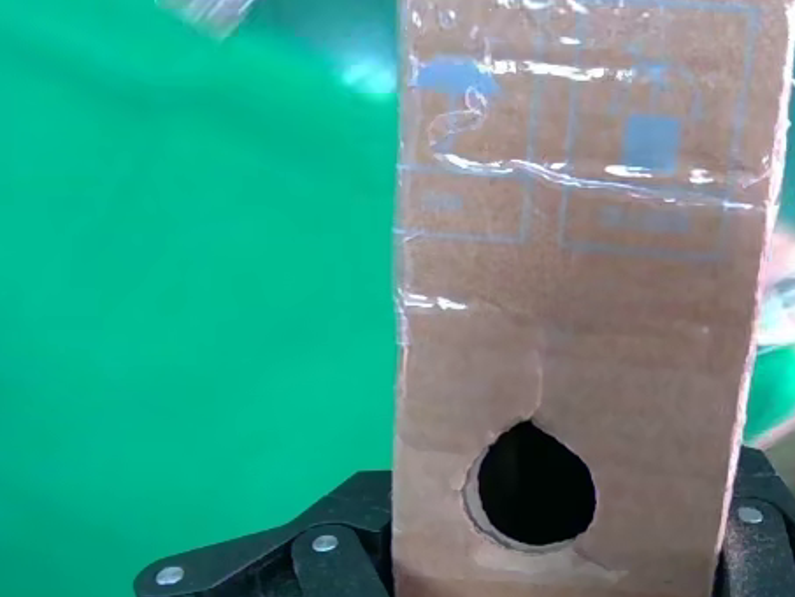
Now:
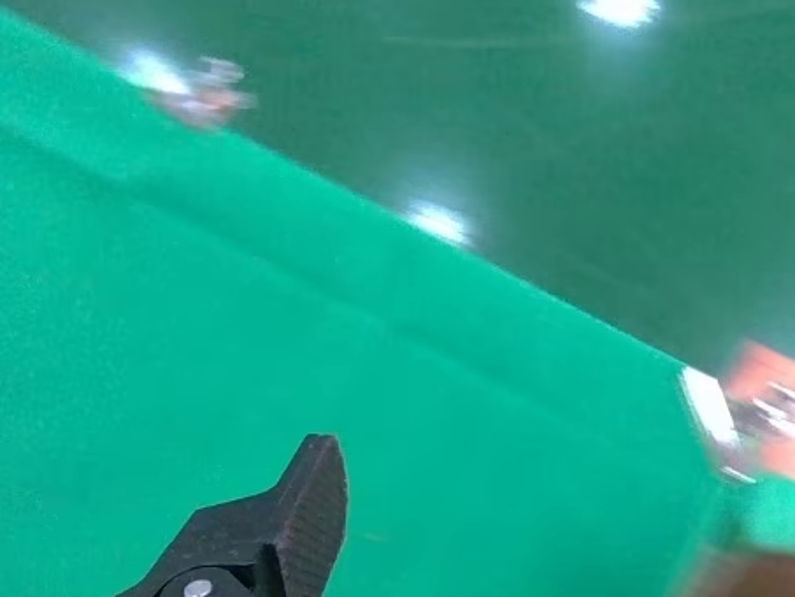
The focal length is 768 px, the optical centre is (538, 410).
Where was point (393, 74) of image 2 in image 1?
out of view
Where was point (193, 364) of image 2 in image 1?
[221, 261]
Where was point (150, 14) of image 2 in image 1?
out of view
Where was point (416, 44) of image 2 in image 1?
out of view
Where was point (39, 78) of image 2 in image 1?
out of view
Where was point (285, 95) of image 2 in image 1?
out of view
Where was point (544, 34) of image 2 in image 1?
out of view
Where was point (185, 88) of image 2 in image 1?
out of view
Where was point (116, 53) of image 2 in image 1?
out of view
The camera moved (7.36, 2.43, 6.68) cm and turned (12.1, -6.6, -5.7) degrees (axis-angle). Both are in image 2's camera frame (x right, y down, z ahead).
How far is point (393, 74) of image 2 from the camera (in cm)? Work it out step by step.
Match in image 1: out of view, so can't triangulate
Depth by eye ≈ 55.0 cm
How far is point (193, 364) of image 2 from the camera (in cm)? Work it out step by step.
Match in image 1: (221, 261)
Lens distortion: small
With the camera's turn undone = (221, 261) rotated by (-12.1, 6.6, 5.7) degrees = (333, 403)
Shift in x = 333 - 193 = 140 px
Pixels from centre = 333 - 538 = -205 px
Depth = (focal length × move right - pixels from centre × move ahead) / shift = (768 × 7.36 - (-205) × 6.68) / 140 = (5652.48 - (-1369.4)) / 140 = 7021.88 / 140 = 50.2 cm
